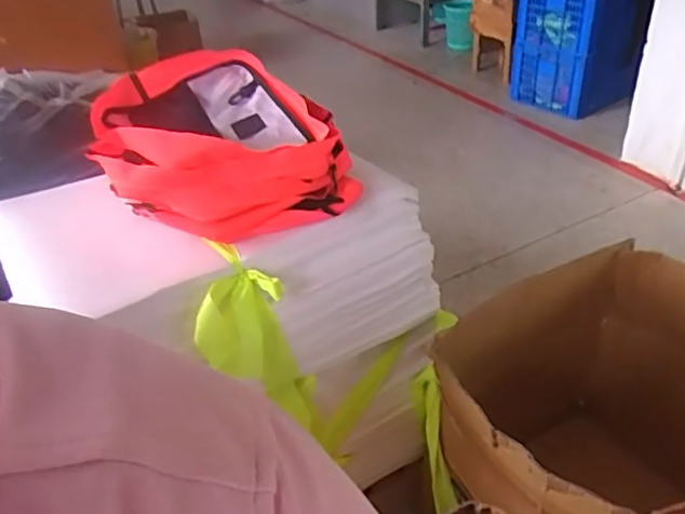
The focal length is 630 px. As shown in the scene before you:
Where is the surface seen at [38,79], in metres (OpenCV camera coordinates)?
(-0.622, -0.363, 1.292)

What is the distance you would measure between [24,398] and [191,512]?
5.0 cm

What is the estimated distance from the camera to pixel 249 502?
163 mm

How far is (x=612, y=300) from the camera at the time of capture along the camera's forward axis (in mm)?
1454

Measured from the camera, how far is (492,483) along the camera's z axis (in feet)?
3.336

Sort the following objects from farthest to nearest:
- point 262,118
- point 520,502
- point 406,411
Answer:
point 406,411 → point 262,118 → point 520,502

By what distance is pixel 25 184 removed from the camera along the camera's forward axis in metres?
1.264

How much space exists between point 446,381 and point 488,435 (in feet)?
0.368

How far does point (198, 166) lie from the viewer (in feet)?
2.891

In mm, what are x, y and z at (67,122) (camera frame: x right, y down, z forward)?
(-554, -271, 1274)

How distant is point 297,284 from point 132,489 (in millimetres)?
858

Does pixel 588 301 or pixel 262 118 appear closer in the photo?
pixel 262 118

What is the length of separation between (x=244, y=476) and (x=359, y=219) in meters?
0.853

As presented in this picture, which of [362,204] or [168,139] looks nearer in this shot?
[168,139]

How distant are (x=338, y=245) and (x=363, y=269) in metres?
0.064

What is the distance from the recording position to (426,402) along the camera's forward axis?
1194 mm

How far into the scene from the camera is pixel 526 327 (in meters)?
1.536

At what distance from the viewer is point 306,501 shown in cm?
17.7

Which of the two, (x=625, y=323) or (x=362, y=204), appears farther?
(x=625, y=323)

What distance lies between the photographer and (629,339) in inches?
59.19

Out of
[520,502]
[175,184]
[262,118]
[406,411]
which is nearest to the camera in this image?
[175,184]

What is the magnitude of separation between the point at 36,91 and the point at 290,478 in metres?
1.319

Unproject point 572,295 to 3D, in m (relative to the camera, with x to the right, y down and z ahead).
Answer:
(0.527, 0.088, 1.450)
